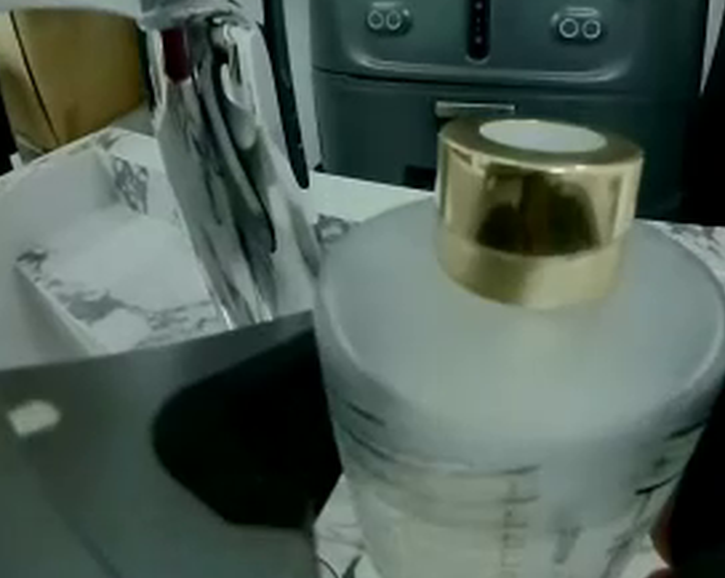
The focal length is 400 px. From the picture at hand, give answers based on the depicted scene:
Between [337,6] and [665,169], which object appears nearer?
[665,169]

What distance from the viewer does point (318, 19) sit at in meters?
0.481

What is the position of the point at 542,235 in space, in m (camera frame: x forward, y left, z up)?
(0.067, -0.031, 0.008)

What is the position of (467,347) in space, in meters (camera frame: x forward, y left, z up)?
(0.079, -0.019, -0.012)

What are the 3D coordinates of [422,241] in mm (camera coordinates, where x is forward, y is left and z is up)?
(97, -14, 11)

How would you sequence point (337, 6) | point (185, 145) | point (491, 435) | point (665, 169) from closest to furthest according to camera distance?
point (491, 435), point (185, 145), point (665, 169), point (337, 6)

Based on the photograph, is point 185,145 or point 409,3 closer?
point 185,145

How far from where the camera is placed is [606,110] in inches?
13.99

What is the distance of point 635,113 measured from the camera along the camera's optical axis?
348mm

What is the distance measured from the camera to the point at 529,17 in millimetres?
329

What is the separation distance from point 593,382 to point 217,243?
0.382 feet

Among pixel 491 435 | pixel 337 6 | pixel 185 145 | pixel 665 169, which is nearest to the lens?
pixel 491 435

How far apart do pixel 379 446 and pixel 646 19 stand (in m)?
0.449

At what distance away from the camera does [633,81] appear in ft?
1.069

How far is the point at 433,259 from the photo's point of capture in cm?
9.2

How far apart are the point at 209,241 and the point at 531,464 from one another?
0.368 feet

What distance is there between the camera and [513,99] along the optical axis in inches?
15.43

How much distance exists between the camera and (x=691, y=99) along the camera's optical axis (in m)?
0.333

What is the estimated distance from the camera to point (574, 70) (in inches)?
13.49

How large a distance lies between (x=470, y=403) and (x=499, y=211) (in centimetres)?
3.4

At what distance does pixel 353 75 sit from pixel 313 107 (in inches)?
10.13

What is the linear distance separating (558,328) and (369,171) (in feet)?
1.705
